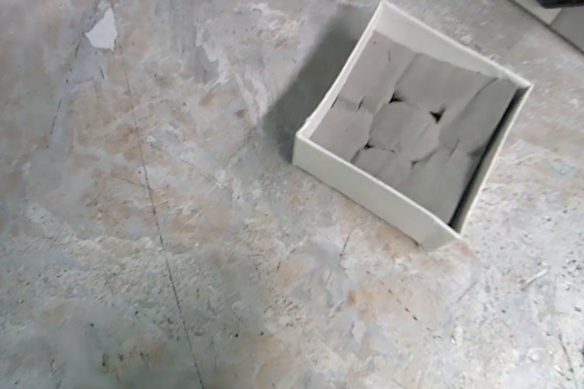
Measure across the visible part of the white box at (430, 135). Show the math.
Physical span ~ 7.3 cm
Edges: (337, 76), (487, 172)
Span in the image = sqrt((487 - 337)**2 + (172 - 76)**2) = 178 px
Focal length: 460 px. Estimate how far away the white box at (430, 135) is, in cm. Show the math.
Depth = focal length * physical span / span in the image = 460 * 7.3 / 178 = 18.9 cm
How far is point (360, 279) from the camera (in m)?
0.200
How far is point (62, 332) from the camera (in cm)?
19.2
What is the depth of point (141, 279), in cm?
19.8
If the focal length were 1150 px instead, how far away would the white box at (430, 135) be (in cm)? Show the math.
Depth = focal length * physical span / span in the image = 1150 * 7.3 / 178 = 47.2 cm
